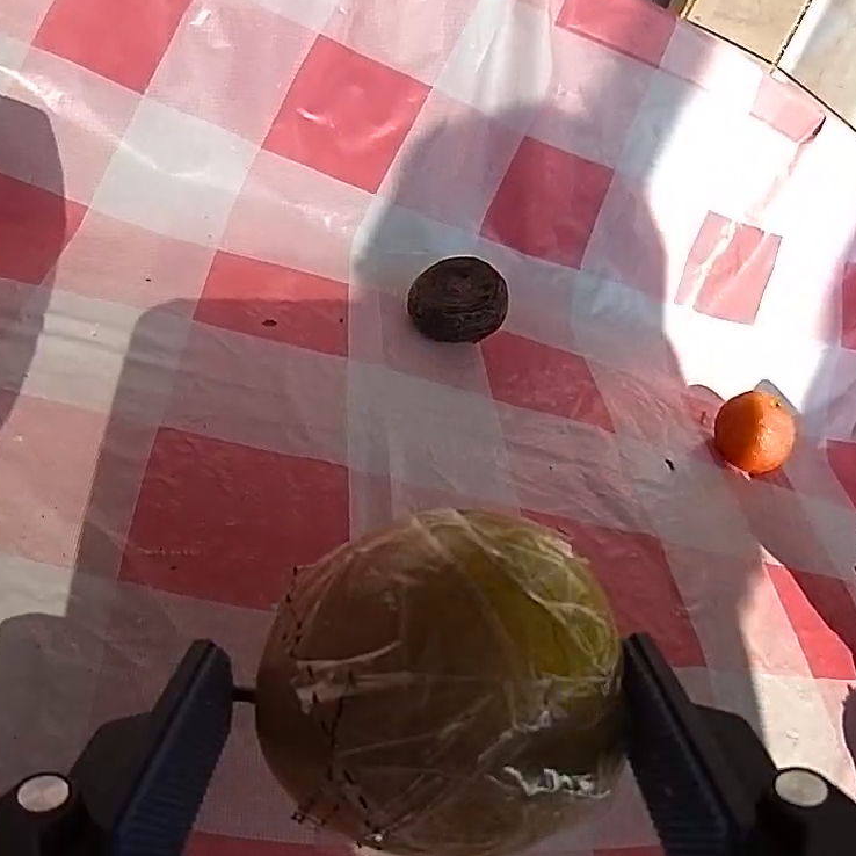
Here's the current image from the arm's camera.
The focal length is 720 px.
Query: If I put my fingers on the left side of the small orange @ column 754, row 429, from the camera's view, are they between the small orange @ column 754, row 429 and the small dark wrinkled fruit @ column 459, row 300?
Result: Yes.
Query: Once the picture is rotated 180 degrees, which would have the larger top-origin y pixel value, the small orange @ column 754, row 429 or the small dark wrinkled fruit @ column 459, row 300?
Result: The small dark wrinkled fruit.
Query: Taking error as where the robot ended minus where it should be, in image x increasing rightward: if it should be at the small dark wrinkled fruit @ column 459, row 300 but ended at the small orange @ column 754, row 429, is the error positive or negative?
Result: Positive.
